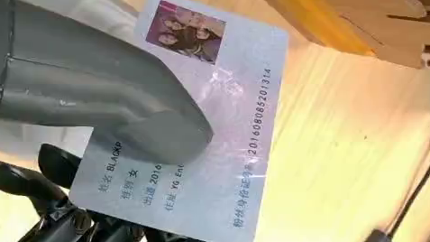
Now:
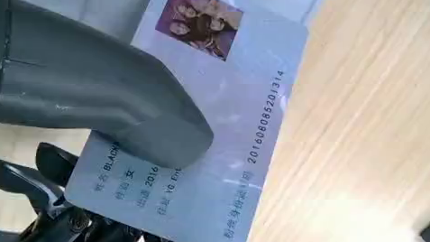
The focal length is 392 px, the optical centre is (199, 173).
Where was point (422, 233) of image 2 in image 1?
out of view
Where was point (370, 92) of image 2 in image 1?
[279, 164]
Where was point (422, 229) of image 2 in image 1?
out of view
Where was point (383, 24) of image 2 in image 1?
[280, 116]
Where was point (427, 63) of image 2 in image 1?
[318, 140]
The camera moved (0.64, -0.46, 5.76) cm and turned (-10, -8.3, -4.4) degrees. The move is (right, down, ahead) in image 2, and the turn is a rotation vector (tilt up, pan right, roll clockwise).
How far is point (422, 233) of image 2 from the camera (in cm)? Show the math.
In image 1: out of view, so can't triangulate
Depth ≈ 37.1 cm
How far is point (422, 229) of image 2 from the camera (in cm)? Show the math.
In image 1: out of view, so can't triangulate
Depth ≈ 37.1 cm
